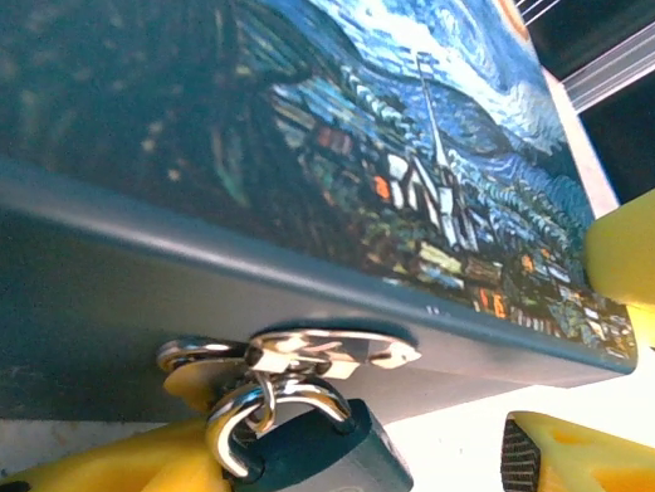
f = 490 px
the metal hasp seen at (x=326, y=351) camera distance (inches)	2
